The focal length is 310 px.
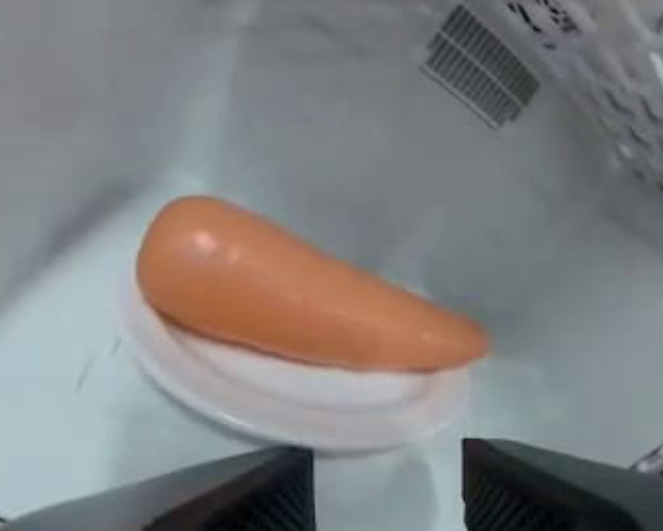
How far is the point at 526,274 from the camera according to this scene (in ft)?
0.836

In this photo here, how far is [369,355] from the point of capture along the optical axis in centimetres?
13.1

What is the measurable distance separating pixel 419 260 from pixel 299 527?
8.36 inches

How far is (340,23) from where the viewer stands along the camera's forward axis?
0.514 feet

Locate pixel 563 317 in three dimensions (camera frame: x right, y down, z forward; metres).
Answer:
(0.208, 0.046, 0.229)

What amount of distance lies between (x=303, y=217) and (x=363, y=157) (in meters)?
0.059

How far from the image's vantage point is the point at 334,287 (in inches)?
4.92

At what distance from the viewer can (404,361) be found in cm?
13.8

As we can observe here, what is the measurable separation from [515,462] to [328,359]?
0.085 metres

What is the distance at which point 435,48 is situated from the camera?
0.164 metres

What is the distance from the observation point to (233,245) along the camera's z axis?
4.42 inches

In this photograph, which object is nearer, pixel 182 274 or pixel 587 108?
pixel 182 274

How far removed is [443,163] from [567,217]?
13.6 centimetres

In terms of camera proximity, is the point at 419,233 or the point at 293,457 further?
the point at 419,233

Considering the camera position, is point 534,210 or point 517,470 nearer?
point 517,470

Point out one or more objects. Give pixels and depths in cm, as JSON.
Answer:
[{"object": "fridge", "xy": [629, 332], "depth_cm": 16.9}, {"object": "food", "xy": [299, 299], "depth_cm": 11.8}]

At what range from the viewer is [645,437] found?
130mm

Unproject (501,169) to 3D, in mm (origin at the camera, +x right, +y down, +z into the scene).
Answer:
(127, -77, 211)
